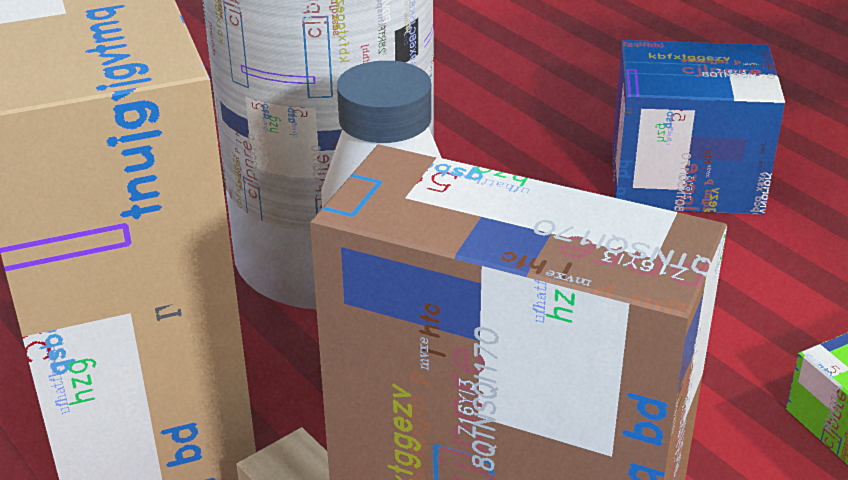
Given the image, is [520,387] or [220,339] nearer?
[520,387]

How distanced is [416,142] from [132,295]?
100mm

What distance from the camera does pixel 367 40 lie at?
454 mm

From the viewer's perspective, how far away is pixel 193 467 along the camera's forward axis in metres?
0.43

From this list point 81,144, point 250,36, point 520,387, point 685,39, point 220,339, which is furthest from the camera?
point 685,39

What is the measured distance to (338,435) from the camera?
0.34m

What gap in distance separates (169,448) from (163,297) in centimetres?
6.4

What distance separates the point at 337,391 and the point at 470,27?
43.3 centimetres

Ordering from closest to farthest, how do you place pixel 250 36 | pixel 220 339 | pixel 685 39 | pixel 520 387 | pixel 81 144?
pixel 520 387 → pixel 81 144 → pixel 220 339 → pixel 250 36 → pixel 685 39

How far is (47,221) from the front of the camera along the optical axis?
360mm

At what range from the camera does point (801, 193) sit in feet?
1.93

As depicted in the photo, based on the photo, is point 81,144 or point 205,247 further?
point 205,247

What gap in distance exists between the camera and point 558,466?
30.8 centimetres

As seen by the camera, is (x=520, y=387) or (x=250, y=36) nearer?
(x=520, y=387)

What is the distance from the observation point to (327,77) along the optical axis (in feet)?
1.50

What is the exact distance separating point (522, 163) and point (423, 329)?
31.8 centimetres

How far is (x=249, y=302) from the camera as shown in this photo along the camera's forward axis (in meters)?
0.53

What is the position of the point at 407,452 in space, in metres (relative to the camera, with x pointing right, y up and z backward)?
(-0.004, -0.055, -0.328)

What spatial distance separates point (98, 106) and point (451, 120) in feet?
1.04

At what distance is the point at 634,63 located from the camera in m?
0.57

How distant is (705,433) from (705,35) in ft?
1.04

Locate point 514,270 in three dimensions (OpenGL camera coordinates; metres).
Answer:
(0.020, -0.007, -0.280)

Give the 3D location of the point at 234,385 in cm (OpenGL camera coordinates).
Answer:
(-6.3, -4.8, -41.9)
